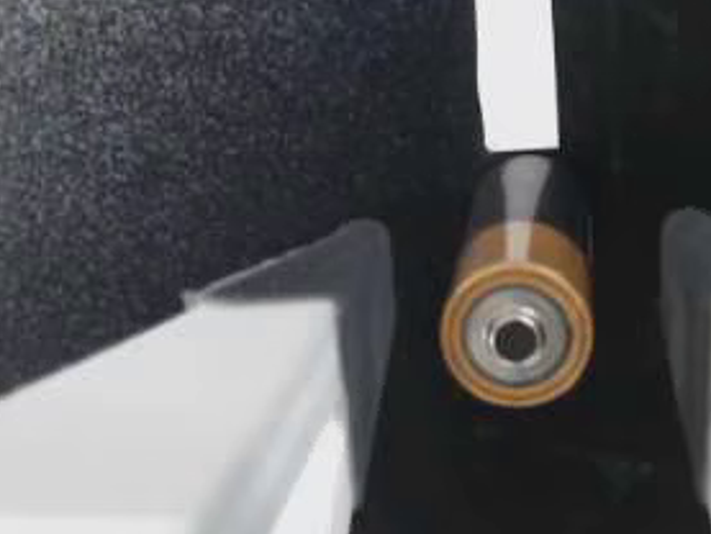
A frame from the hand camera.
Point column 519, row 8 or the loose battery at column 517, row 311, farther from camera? Point column 519, row 8
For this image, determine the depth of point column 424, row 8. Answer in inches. Approximately 7.4 inches
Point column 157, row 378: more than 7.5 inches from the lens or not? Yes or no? No
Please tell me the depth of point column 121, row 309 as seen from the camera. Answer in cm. Approximately 20.2 centimeters
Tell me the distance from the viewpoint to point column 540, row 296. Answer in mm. Approximately 149 millimeters
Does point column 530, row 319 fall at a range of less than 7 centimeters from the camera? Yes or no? No
